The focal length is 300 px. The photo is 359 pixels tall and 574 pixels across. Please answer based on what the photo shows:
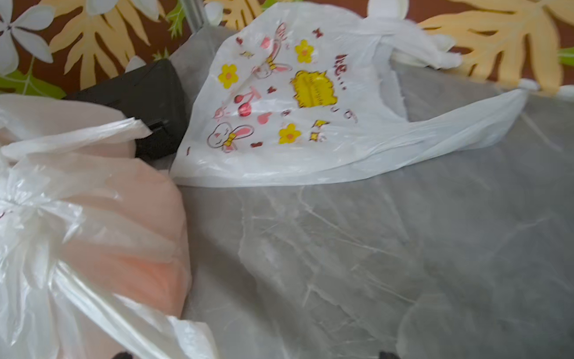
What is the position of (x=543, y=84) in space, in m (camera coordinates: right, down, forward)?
(0.354, -0.121, 0.471)

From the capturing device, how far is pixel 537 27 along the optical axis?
433 mm

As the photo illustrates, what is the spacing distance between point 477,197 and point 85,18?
0.722 m

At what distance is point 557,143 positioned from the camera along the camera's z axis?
15.63 inches

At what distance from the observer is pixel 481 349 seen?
10.96 inches

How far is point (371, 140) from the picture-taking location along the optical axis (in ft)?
1.367

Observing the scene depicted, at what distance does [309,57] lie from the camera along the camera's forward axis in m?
0.554

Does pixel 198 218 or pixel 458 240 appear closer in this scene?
pixel 458 240

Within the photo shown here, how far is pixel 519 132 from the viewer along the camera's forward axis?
41.4cm

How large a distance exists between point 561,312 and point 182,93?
60.3cm

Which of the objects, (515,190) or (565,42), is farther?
(565,42)

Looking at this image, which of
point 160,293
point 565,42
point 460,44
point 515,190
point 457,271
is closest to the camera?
point 160,293

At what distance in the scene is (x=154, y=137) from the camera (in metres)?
0.448

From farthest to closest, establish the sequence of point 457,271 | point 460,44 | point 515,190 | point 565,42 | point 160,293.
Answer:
point 460,44 > point 565,42 > point 515,190 > point 457,271 > point 160,293

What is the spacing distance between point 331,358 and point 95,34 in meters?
0.695

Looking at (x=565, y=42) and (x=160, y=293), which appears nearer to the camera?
(x=160, y=293)

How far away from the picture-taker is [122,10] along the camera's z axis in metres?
0.620

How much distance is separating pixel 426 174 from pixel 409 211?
57 mm

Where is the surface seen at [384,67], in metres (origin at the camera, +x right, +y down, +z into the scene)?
(0.149, -0.165, 0.506)

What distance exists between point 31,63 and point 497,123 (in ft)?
2.434

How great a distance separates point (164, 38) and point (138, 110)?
1.131 ft

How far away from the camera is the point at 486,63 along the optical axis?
493 millimetres

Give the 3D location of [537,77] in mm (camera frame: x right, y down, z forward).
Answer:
(344, -129, 469)
